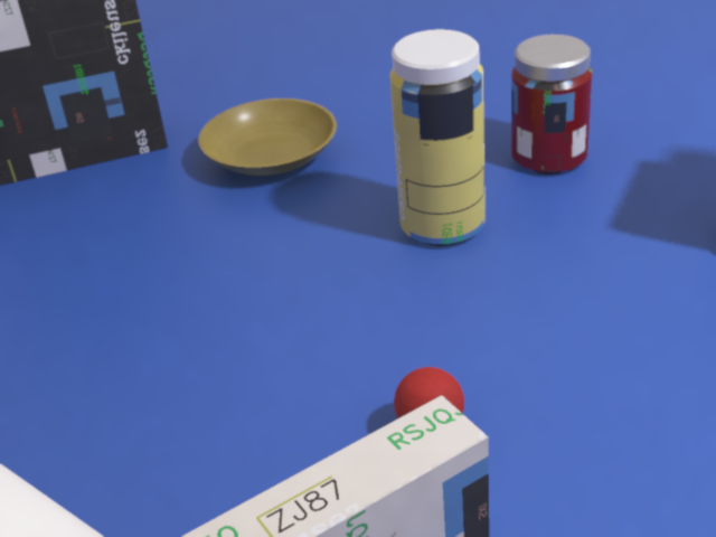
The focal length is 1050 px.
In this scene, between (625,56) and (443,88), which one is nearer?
(443,88)

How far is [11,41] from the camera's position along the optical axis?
0.862 metres

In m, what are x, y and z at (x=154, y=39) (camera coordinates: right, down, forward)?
(-0.224, -0.253, 1.158)

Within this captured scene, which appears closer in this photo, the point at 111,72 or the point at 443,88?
the point at 443,88

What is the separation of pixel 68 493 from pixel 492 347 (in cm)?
28.6

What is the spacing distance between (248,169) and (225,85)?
0.211 meters

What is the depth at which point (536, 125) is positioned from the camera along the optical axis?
84.0cm

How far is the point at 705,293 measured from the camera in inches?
28.72

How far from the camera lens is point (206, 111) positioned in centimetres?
101.1

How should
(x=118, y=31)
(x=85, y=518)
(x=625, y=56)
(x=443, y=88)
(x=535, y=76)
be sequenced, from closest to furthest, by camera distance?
(x=85, y=518) → (x=443, y=88) → (x=535, y=76) → (x=118, y=31) → (x=625, y=56)

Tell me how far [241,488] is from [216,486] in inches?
0.60

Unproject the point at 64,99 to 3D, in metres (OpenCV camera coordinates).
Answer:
(-0.253, -0.146, 0.903)

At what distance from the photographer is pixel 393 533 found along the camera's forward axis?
1.674 ft

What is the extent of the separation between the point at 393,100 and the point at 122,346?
0.848 ft

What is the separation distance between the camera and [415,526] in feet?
1.701

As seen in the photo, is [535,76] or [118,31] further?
[118,31]

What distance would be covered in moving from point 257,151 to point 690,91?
40.0 centimetres

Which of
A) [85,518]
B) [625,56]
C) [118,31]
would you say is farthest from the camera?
[625,56]

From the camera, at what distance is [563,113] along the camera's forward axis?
0.829 metres

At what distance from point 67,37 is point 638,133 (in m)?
0.493

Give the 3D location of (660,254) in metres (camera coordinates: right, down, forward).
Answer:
(0.222, -0.010, 0.770)

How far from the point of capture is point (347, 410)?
0.667 metres

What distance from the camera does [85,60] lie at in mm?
890
